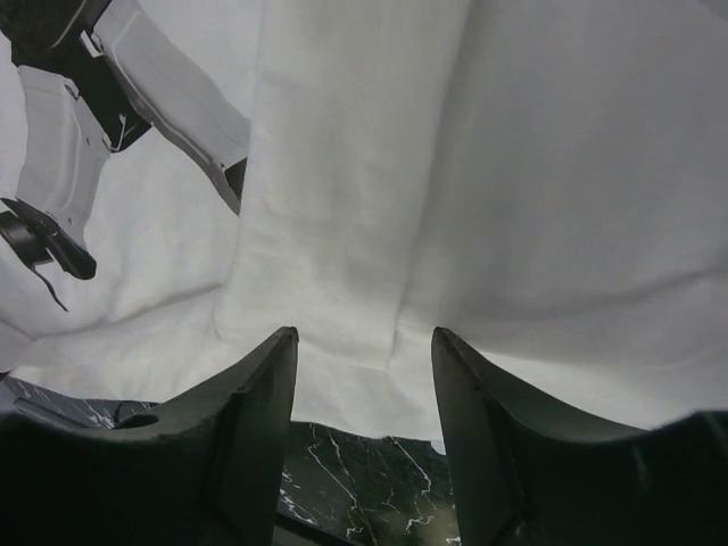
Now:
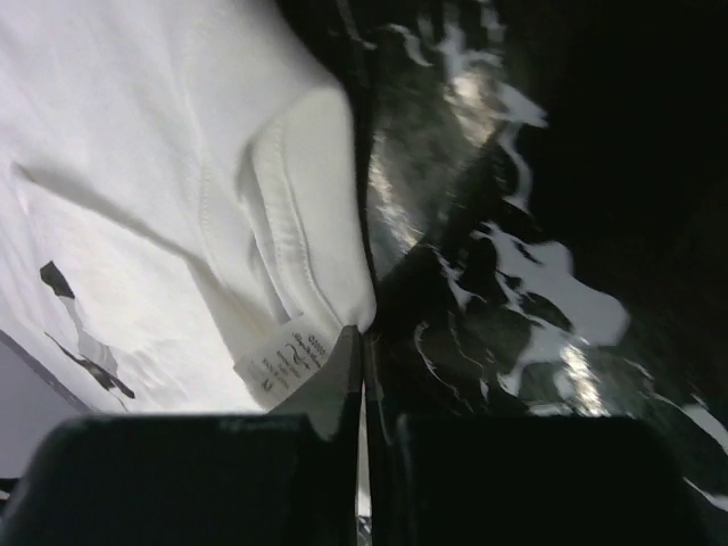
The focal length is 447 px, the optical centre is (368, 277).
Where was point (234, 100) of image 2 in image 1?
out of view
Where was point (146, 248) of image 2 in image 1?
out of view
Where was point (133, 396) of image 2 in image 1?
[95, 273]
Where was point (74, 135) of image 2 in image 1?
out of view
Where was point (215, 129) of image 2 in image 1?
out of view
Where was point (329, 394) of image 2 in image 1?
on the gripper
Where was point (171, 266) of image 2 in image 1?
out of view
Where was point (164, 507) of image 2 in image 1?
on the gripper
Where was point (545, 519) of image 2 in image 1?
on the gripper
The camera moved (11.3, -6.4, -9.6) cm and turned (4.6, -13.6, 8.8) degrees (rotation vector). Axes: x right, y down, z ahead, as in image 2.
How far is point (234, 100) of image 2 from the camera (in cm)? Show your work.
In image 1: out of view, so can't triangulate
Depth ~ 11.0 cm
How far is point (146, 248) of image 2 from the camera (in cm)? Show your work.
In image 1: out of view, so can't triangulate
Depth ~ 18.2 cm
